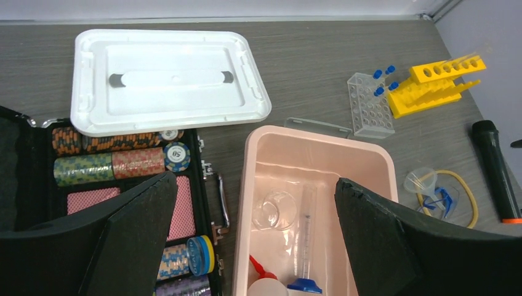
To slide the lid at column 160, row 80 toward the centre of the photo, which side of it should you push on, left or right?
left
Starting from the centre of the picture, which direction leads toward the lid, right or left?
left
